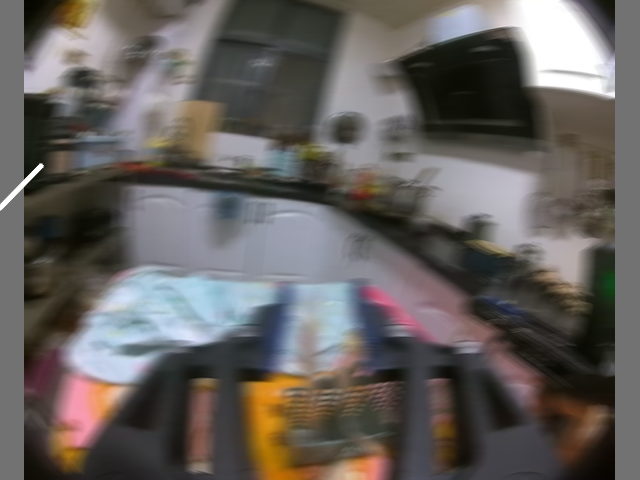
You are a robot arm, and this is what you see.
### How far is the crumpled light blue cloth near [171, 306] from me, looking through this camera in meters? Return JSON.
{"estimate_m": 0.375}

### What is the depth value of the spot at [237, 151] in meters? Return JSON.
{"estimate_m": 1.632}

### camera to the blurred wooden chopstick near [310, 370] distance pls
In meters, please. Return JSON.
{"estimate_m": 0.125}

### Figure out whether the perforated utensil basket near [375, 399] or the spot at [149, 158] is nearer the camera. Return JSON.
{"estimate": "perforated utensil basket near [375, 399]"}

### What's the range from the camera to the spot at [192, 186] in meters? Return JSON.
{"estimate_m": 1.113}

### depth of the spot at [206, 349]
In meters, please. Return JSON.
{"estimate_m": 0.067}

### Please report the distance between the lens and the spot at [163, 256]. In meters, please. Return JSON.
{"estimate_m": 1.171}

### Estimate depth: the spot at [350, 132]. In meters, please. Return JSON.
{"estimate_m": 1.826}

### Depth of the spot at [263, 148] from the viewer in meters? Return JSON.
{"estimate_m": 1.690}

